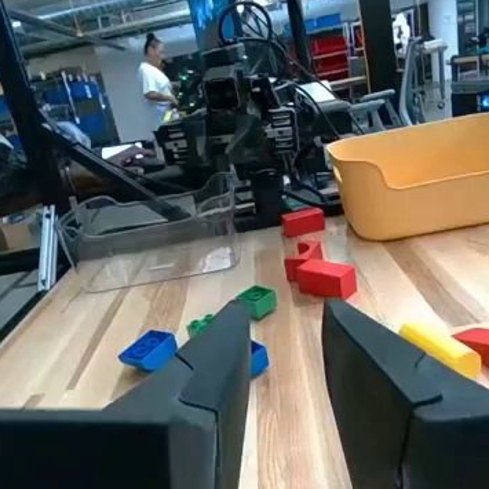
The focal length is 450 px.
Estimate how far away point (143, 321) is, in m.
0.528
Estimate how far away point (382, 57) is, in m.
3.695
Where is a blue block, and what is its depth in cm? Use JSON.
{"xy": [149, 351], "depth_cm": 42.3}
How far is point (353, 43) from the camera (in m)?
4.730
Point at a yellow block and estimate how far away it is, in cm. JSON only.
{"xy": [429, 338], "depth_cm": 34.9}
